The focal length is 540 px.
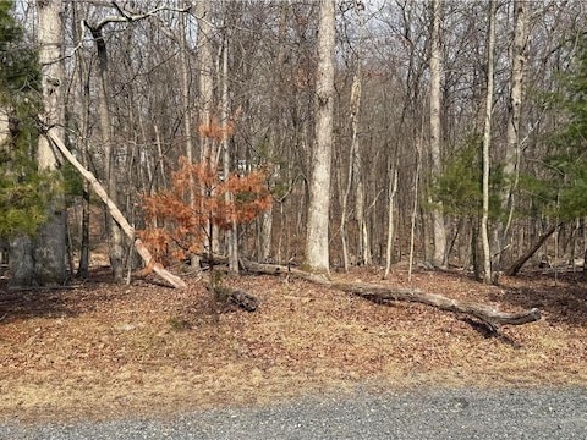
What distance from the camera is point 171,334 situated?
7.40 meters

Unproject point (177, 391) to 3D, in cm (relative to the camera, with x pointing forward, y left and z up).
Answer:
(555, 115, -172)

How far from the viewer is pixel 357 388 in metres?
5.52

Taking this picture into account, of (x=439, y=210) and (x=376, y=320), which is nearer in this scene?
(x=376, y=320)

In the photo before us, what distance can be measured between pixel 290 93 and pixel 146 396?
1193cm

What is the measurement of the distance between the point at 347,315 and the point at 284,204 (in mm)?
10535

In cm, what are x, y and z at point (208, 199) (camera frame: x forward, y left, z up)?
(711, 109, 26)

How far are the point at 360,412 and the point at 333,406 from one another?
301mm

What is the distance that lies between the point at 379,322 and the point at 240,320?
2.02 metres

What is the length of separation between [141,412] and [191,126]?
1025cm

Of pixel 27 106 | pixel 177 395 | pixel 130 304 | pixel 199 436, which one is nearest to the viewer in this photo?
pixel 199 436

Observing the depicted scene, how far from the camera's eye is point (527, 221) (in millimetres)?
19416

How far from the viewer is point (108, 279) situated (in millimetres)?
12937

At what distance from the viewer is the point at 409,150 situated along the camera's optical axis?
22.4m

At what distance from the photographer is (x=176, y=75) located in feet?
59.1

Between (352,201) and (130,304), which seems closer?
(130,304)

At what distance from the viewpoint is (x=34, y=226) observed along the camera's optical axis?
6926 mm

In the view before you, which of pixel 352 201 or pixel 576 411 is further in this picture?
pixel 352 201

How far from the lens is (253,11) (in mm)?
16556

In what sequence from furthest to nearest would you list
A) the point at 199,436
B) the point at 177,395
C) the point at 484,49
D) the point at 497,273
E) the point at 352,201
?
1. the point at 352,201
2. the point at 484,49
3. the point at 497,273
4. the point at 177,395
5. the point at 199,436

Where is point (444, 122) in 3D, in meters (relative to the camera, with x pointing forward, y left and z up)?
(20.73, -5.85, 3.76)

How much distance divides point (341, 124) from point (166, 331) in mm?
12372

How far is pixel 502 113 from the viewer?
20640mm
